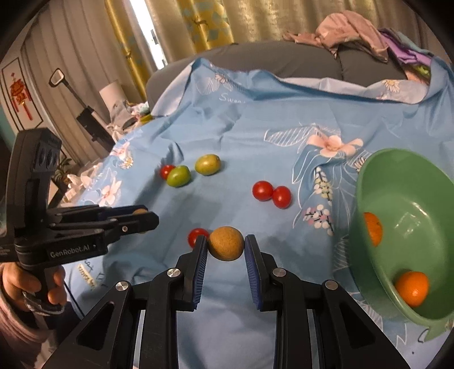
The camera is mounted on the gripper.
I'm about to grab the green oval fruit at <178, 176>. How wide is it? (in cm) Answer: around 4.5 cm
From this vantage point, how far off is the blue sheet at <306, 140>? (in cm) Answer: around 26.1 cm
How far is the brighter orange at <372, 222> located from the green oval fruit at <178, 176>? (in cm) Answer: around 28.7 cm
